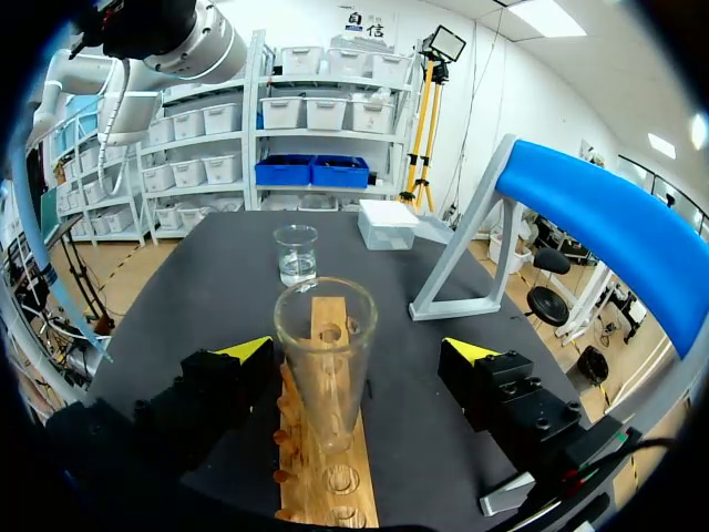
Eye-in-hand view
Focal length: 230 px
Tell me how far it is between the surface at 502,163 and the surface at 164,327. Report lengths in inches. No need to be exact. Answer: 19 inches
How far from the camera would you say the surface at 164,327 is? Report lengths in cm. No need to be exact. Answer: 24 centimetres
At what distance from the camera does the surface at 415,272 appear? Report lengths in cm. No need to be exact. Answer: 43 centimetres
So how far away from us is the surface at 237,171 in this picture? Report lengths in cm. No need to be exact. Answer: 165 centimetres
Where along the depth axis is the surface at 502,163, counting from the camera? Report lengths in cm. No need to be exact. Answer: 21 centimetres
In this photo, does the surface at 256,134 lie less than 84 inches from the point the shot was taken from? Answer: yep
